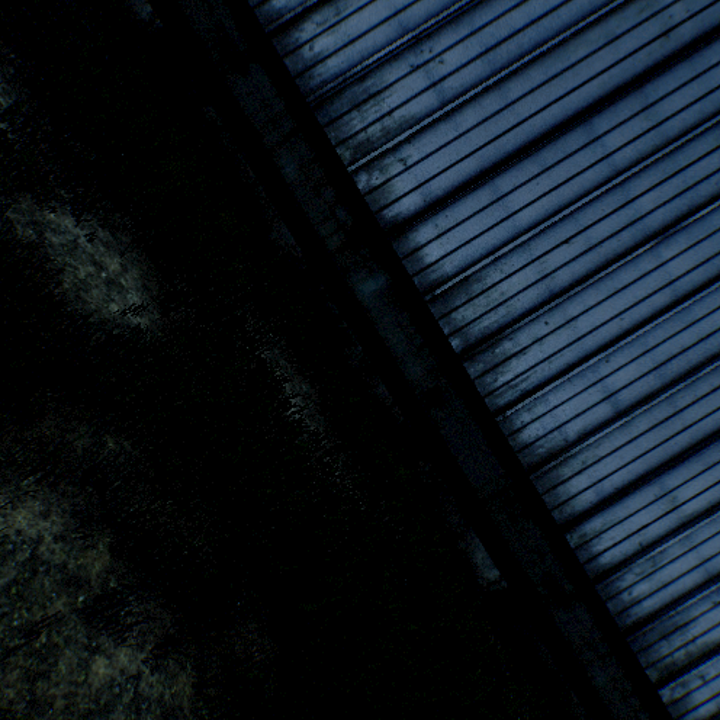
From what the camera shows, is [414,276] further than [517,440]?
No

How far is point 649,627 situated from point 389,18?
45.3 feet

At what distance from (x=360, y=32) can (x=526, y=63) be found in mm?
3239

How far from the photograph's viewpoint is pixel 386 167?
886 cm

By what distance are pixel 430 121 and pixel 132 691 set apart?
9.20 metres

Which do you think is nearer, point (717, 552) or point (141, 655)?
point (141, 655)

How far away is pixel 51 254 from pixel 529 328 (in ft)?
27.4

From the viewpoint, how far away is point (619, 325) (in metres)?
9.72

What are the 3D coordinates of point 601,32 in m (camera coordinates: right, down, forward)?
(4.66, -6.36, 8.84)

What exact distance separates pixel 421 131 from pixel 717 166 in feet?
19.8

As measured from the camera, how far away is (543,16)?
8.70 metres

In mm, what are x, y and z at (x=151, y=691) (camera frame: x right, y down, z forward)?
(-1252, 1974, 2845)

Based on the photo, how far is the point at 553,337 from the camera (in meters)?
9.64

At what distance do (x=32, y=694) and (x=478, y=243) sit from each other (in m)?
8.91

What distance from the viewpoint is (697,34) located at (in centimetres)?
899

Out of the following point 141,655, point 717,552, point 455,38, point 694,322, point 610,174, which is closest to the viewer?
point 141,655

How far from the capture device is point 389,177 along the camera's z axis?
890 cm

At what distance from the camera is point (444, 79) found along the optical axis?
8.71 m

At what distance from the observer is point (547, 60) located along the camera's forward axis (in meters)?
8.82

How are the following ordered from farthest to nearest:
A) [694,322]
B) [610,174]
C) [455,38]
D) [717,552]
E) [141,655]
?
[717,552]
[694,322]
[610,174]
[455,38]
[141,655]

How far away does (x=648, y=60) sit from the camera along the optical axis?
29.5 feet

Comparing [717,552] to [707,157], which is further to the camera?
[717,552]

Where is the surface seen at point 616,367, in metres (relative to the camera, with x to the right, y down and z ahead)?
(5.29, 0.12, 9.85)
